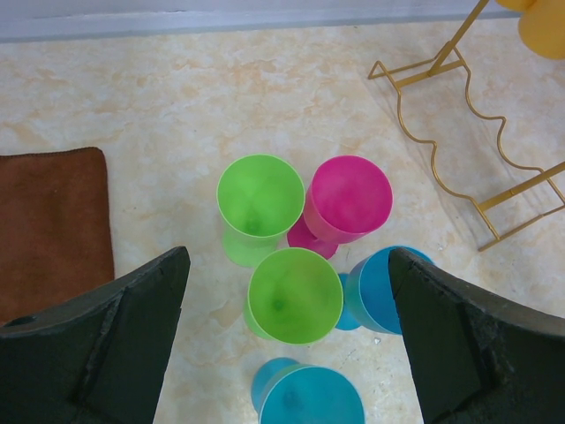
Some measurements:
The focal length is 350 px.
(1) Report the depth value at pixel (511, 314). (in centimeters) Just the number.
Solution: 7.7
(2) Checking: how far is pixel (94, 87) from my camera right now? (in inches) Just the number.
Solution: 20.2
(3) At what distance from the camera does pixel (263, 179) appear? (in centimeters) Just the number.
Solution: 37.3
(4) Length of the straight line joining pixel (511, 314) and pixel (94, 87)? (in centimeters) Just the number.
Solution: 59.0
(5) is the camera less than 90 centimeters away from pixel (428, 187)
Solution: Yes.
